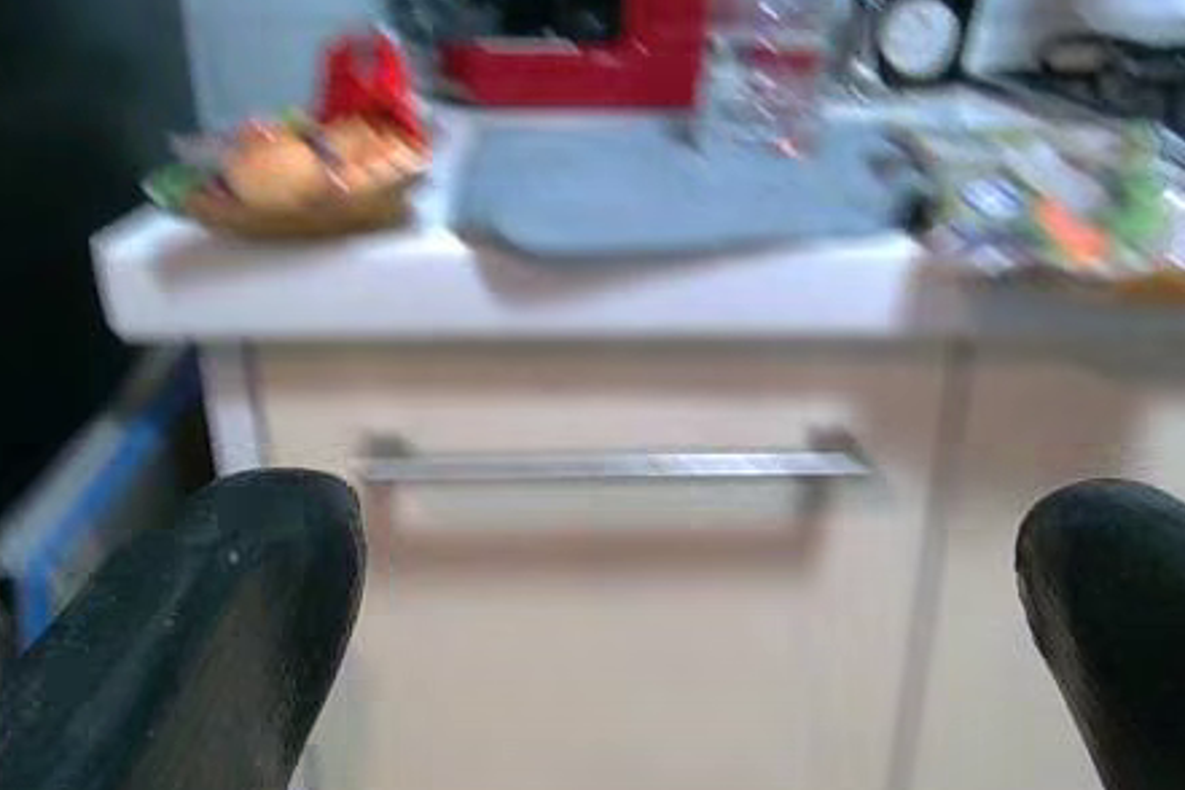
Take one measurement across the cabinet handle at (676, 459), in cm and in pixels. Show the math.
Real size ≈ 22.6 cm
Edge pixels: (361, 461), (866, 458)
Apparent size = √((866 - 361)² + (461 - 458)²) = 505 px
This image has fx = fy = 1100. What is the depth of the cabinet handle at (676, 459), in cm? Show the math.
Depth = focal length × real size / apparent size = 1100 × 22.6 / 505 = 49.2 cm
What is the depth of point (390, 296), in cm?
44.2
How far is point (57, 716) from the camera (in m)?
0.061
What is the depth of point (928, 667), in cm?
55.2
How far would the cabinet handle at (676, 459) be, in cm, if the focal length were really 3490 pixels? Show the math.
Depth = focal length × real size / apparent size = 3490 × 22.6 / 505 = 156.2 cm
